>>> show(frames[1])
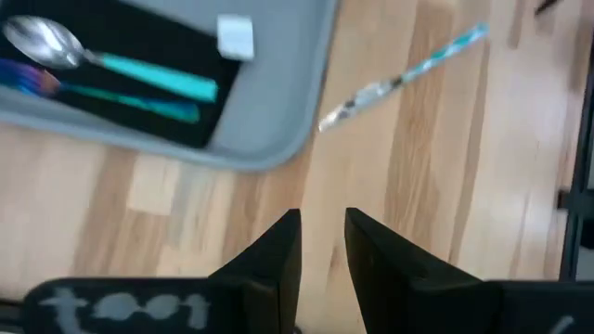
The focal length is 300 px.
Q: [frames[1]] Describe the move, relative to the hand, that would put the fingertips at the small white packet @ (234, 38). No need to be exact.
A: left by 78 millimetres, up by 77 millimetres, forward by 237 millimetres
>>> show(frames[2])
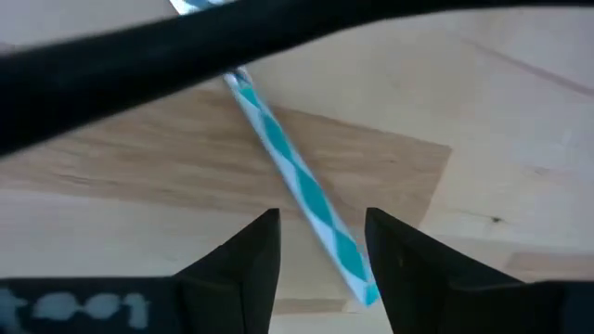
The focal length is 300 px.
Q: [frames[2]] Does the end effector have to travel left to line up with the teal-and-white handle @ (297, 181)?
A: yes
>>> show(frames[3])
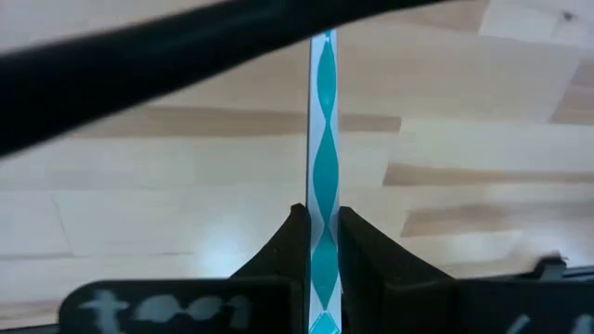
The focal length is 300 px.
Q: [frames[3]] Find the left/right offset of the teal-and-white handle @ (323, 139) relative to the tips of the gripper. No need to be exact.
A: left by 2 millimetres
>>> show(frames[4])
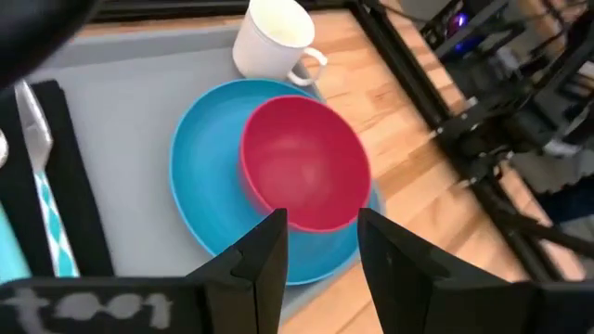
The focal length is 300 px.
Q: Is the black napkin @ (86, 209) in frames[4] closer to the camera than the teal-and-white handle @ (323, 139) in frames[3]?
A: no
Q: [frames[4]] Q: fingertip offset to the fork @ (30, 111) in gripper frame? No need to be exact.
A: left by 259 millimetres, up by 13 millimetres, forward by 179 millimetres
